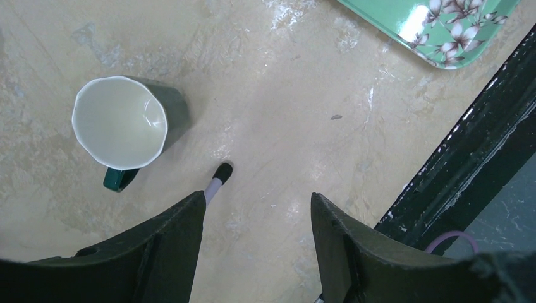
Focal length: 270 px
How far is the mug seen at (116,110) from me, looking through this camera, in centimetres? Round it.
about 24 centimetres
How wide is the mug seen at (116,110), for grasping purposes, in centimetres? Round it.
about 9 centimetres
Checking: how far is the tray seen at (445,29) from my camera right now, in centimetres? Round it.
about 33 centimetres
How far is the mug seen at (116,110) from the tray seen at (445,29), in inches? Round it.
about 15 inches
